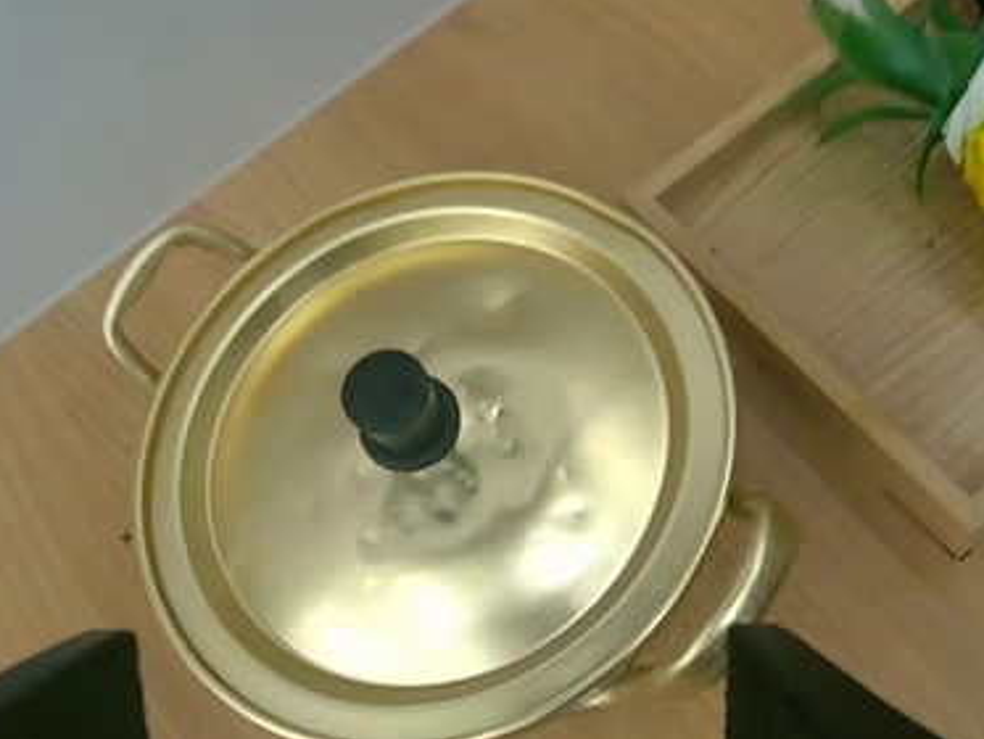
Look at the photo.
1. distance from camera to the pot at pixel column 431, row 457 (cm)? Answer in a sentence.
From the viewpoint of this photo, the pot at pixel column 431, row 457 is 26.8 cm away.
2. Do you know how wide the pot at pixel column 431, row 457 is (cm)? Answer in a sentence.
Edge to edge, the pot at pixel column 431, row 457 spans 16.5 cm.
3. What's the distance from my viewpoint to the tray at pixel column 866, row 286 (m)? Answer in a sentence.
Relative to the camera, the tray at pixel column 866, row 286 sits at a depth of 0.341 m.
